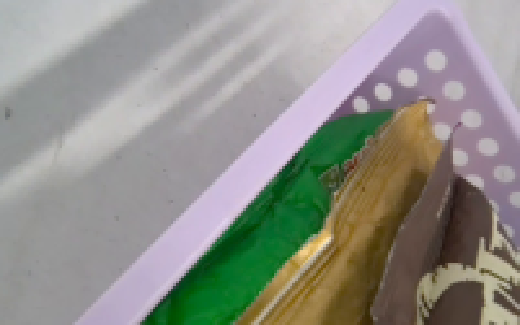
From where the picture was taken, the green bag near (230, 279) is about 0.141 m away.
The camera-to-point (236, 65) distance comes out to 0.234 m.
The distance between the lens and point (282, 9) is 0.257 m.
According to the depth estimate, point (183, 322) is 0.127 m from the camera.
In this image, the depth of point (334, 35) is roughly 0.273 m.
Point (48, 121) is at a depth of 0.181 m.
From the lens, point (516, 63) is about 0.364 m away.
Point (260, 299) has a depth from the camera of 0.133 m.
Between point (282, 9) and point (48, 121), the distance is 0.137 m.
